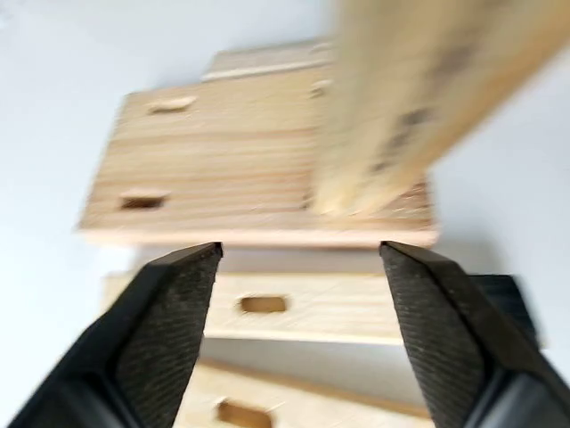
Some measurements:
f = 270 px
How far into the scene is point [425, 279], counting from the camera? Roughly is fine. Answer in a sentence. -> That's 7 centimetres.
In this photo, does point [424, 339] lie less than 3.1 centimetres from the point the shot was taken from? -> Nope
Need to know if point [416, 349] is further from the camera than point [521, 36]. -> Yep
